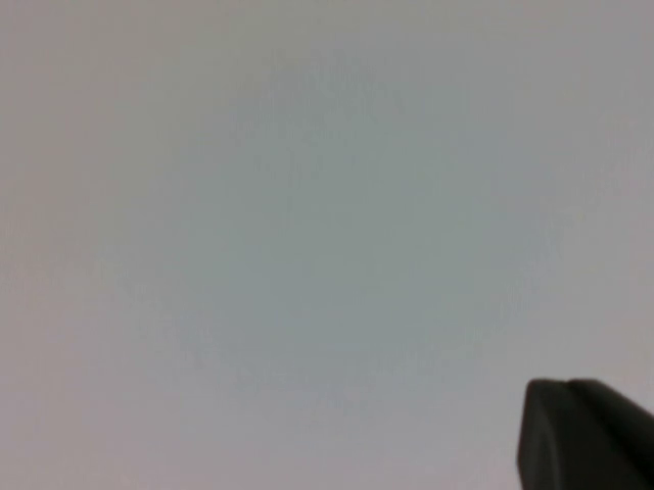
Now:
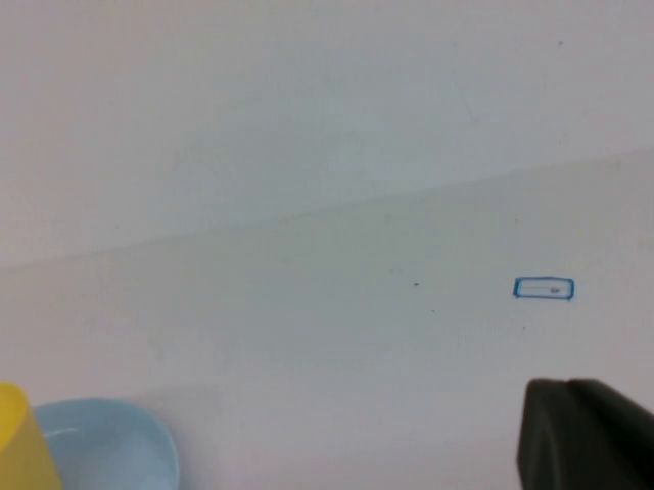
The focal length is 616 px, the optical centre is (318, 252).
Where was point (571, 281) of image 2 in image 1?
out of view
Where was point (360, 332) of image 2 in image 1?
out of view
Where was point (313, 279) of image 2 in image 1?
out of view
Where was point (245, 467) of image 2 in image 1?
out of view
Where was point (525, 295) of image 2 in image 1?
out of view
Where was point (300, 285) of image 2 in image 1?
out of view
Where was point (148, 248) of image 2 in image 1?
out of view
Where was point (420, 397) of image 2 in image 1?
out of view
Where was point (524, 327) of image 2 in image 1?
out of view
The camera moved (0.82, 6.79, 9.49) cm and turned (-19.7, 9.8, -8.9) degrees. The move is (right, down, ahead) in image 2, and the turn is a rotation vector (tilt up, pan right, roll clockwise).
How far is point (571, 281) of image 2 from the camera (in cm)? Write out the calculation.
In image 1: out of view, so can't triangulate
Estimated depth ≈ 43.7 cm
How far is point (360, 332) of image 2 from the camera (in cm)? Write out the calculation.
In image 1: out of view, so can't triangulate
Estimated depth ≈ 43.9 cm
